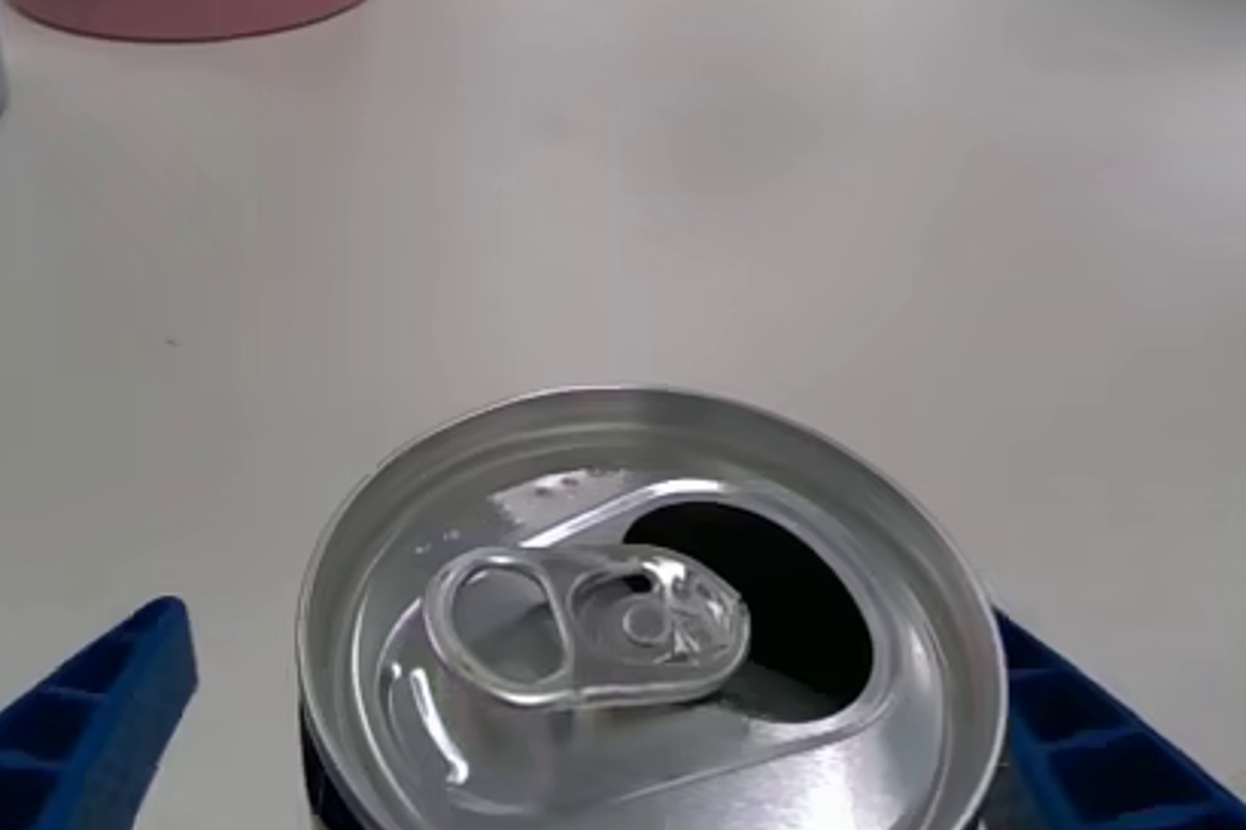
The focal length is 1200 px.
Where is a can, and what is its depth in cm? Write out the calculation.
Pixel: (648, 737)
Opposite edges: (314, 820), (977, 820)
Size in the image = 977 - 314 = 663 px
Actual size ~ 4.5 cm
Depth = focal length * actual size / size in the image = 1200 * 4.5 / 663 = 8.1 cm
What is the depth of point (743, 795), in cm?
8.0
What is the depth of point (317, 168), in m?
0.359
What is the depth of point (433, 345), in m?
0.288
